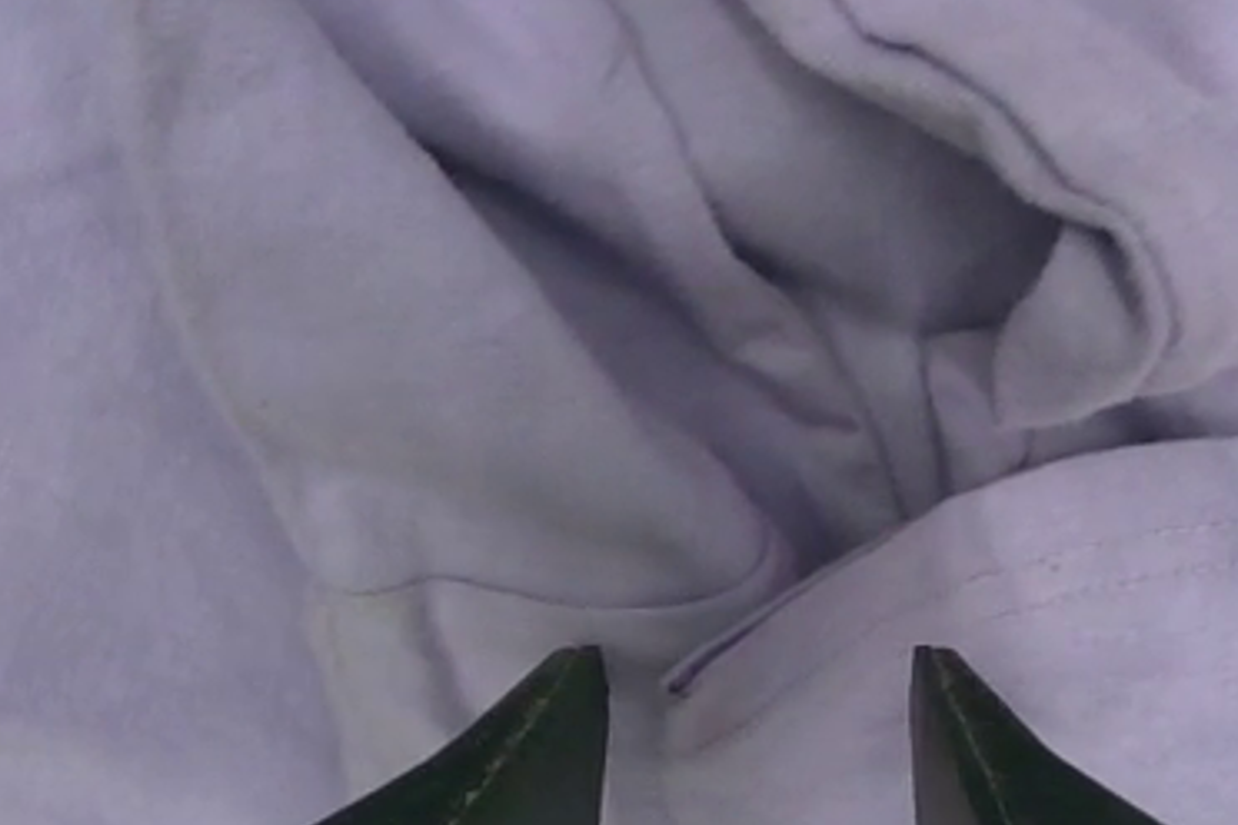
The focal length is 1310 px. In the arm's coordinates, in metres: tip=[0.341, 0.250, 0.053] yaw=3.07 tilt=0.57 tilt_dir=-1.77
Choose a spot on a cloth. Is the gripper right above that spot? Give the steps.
Cloth: at (404, 197)
Spot straight below the gripper: (751, 649)
Offset right in the image ≈ -0.032 m
Offset up in the image ≈ 0.055 m
Image right, in the arm's axes = (cos(yaw), sin(yaw)) = (cos(3.07), sin(3.07)) = (-0.997, 0.072)
Image up, in the arm's axes = (-sin(yaw), cos(yaw)) = (-0.072, -0.997)
Move = offset right · image right + offset up · image up = -0.032 · (-0.997, 0.072) + 0.055 · (-0.072, -0.997) = (0.028, -0.057) m
Goal = tip + move = (0.341, 0.250) + (0.028, -0.057) = (0.369, 0.193) m
Distance to move = √(0.028² + (-0.057)²) = 0.064 m
Lined up (within 0.02 m)? 0.064 ≥ 0.02, so no
